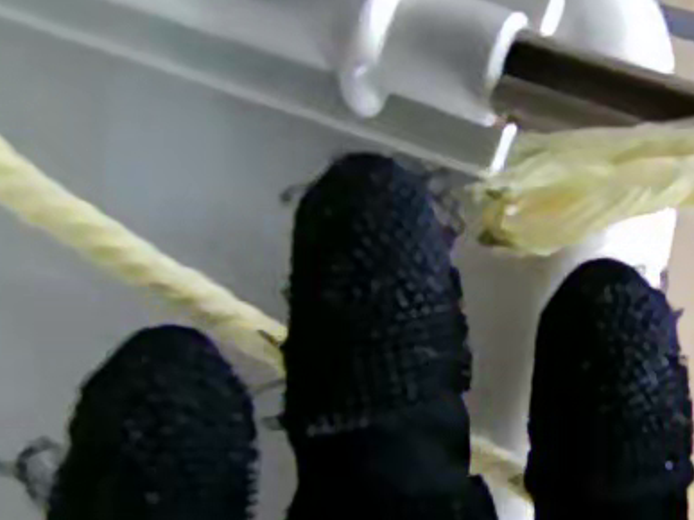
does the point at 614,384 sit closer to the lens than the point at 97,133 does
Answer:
Yes
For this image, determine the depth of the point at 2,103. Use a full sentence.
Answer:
In this image, the depth of the point at 2,103 is roughly 16.9 centimeters.
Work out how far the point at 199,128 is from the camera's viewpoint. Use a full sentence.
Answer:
Measured from the camera, the point at 199,128 is 15.9 centimeters away.
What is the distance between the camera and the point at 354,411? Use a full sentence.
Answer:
The distance between the lens and the point at 354,411 is 8.6 centimeters.
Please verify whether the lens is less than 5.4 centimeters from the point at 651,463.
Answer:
No
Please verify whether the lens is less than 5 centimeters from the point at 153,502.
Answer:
No
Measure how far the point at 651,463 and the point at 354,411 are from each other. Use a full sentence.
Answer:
distance from the point at 651,463 to the point at 354,411 is roughly 3.0 centimeters
